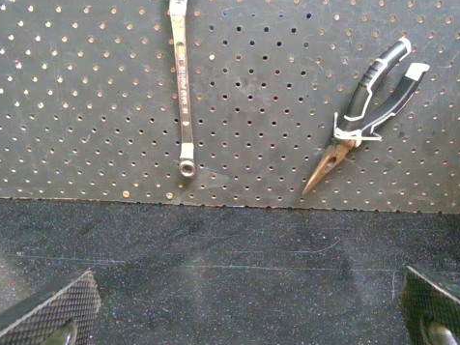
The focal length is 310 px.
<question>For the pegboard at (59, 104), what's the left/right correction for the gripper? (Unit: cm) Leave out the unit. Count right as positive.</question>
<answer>-20.4</answer>
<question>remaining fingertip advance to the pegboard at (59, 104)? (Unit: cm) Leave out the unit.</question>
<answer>25.6</answer>
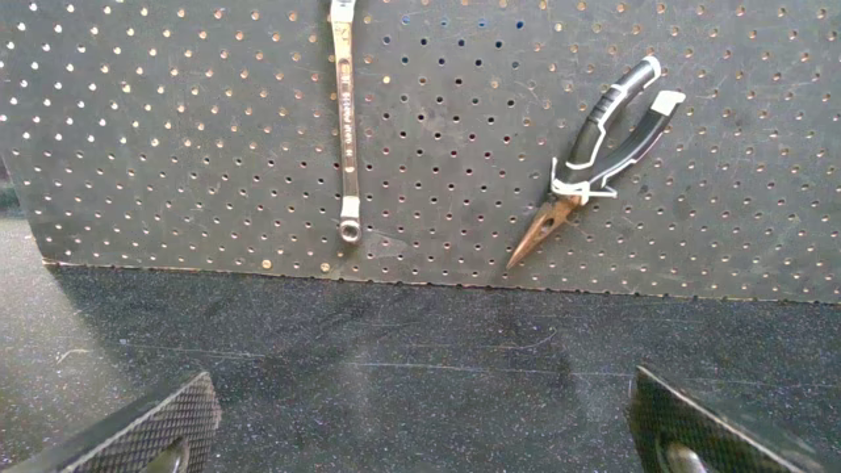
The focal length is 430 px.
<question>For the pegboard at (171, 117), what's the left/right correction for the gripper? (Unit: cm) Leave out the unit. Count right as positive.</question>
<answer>-19.6</answer>
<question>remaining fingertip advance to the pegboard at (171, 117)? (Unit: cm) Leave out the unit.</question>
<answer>26.1</answer>
